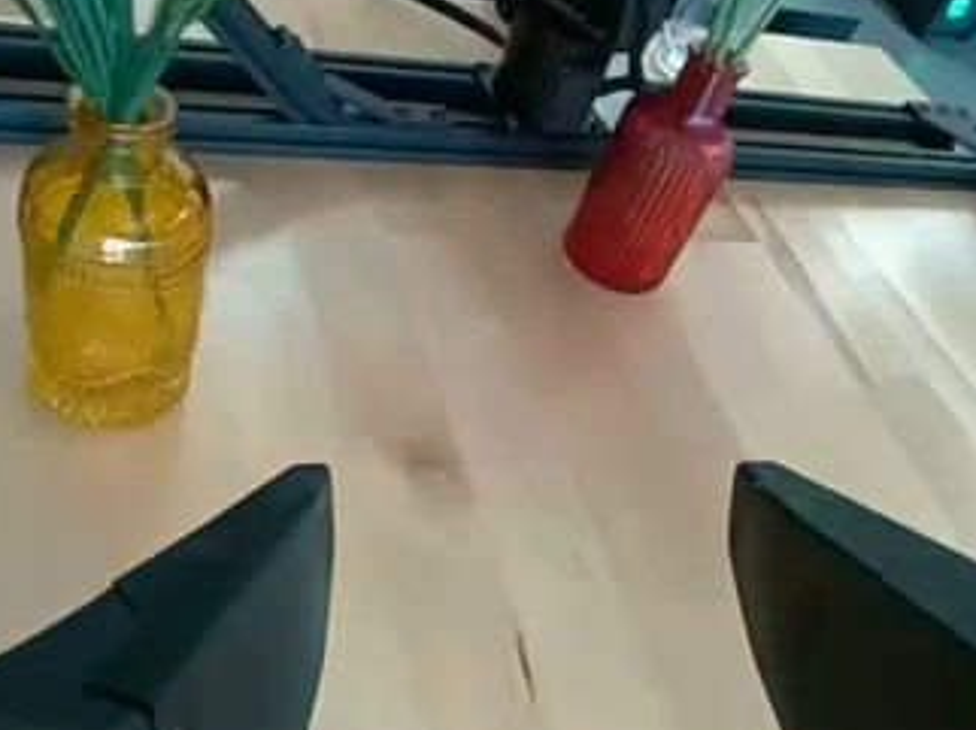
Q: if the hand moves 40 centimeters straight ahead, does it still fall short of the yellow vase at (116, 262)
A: No
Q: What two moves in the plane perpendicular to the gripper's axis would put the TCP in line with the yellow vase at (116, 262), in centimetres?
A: To center the yellow vase at (116, 262) on the tool axis, the gripper moves 11.5 centimeters left and 3.0 centimeters down.
